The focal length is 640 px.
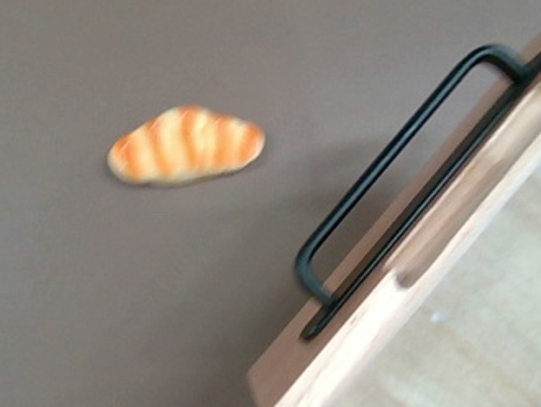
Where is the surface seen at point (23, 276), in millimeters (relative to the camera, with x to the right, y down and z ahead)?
(-220, 65, 552)

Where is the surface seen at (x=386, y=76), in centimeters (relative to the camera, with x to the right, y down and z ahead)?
(10.5, -11.5, 60.5)

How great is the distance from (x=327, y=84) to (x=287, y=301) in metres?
0.201

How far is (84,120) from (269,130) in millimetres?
167

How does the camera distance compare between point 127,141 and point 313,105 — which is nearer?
point 127,141

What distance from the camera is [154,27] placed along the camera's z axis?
0.592 m

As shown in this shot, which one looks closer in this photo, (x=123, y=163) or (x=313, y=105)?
(x=123, y=163)

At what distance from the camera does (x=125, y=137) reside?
0.557 metres

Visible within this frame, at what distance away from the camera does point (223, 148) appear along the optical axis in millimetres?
565

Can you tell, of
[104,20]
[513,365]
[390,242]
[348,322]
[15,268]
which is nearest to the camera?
[348,322]

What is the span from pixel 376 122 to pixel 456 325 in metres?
0.242

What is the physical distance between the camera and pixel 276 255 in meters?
0.575

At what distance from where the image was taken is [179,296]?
0.562 m

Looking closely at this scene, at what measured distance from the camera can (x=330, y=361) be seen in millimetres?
285

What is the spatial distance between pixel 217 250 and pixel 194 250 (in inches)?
0.81

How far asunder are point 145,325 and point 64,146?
0.176m

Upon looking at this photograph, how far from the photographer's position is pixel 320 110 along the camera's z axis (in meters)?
0.595

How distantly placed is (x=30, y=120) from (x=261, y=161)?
8.30 inches

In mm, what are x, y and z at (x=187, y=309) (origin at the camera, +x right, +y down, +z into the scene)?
(-74, 95, 561)

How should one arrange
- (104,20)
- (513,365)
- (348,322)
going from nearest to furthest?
(348,322), (513,365), (104,20)

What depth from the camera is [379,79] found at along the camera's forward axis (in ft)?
1.982

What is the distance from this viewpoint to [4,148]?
1.851ft

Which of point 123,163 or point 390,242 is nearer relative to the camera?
point 390,242
